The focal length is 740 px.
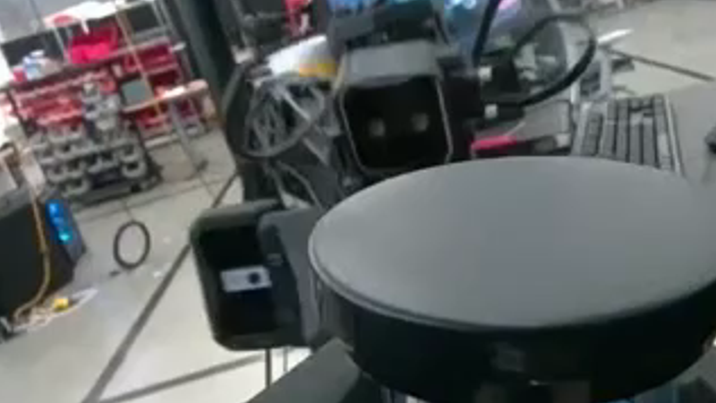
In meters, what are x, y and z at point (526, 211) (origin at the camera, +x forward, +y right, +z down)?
(0.091, 0.021, 0.001)

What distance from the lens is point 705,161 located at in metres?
0.95

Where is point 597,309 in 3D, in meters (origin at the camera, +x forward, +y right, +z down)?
(0.069, 0.023, 0.010)

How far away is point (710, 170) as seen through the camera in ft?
3.05

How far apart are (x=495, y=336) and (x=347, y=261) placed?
22 mm

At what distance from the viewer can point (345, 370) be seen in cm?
8.6

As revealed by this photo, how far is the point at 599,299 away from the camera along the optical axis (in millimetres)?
70

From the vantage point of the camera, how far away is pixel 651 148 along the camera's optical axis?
1056 mm

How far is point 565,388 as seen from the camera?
7.0 centimetres

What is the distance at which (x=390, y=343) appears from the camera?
75mm

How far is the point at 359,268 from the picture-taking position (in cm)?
8.3

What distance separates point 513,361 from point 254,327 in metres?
0.33

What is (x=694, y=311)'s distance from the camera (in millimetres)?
69

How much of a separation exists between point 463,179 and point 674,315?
1.58 inches

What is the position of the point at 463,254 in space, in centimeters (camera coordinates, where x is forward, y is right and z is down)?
(8.3, 1.2, 0.6)
